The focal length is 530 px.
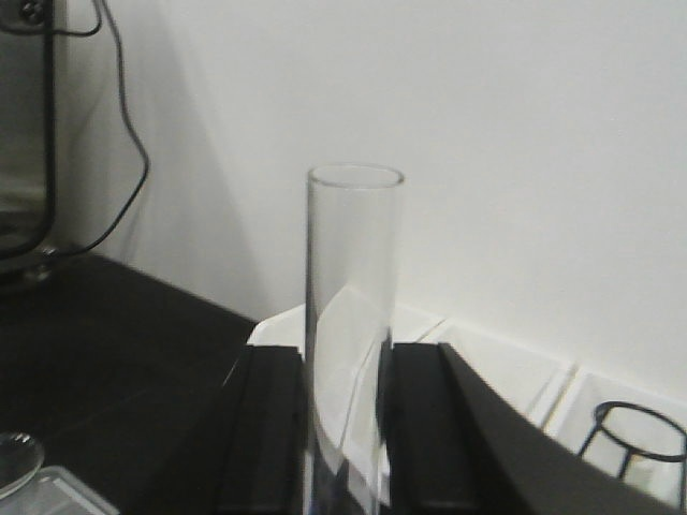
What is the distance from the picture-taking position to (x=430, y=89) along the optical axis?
2.161 ft

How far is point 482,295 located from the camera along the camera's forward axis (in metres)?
0.665

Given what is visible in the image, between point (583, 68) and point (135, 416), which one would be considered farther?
point (135, 416)

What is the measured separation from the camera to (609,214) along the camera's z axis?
576 millimetres

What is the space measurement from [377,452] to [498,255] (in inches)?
22.39

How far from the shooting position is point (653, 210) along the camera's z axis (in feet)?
1.819

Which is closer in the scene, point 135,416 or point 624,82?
point 624,82

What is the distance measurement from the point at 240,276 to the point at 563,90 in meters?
0.561

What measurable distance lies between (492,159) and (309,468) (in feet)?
1.885

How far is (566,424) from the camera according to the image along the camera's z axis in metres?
0.517

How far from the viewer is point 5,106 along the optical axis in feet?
2.791

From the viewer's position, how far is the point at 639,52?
1.760 feet

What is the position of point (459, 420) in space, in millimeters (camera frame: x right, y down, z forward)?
(19, 30, 90)

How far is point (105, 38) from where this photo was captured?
3.135ft

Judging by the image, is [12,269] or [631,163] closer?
[631,163]

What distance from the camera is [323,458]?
107 millimetres

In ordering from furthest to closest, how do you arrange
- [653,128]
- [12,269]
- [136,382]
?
1. [12,269]
2. [136,382]
3. [653,128]

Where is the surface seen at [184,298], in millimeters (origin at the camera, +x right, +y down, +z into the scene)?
(-286, 102, 946)

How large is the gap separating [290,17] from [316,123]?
152 mm

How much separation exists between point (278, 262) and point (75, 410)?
1.126 feet

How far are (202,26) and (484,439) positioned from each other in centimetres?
88.7

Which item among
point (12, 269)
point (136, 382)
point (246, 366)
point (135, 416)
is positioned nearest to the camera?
point (246, 366)

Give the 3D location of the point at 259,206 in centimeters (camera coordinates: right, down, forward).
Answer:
(-13.7, -5.6, 84.4)
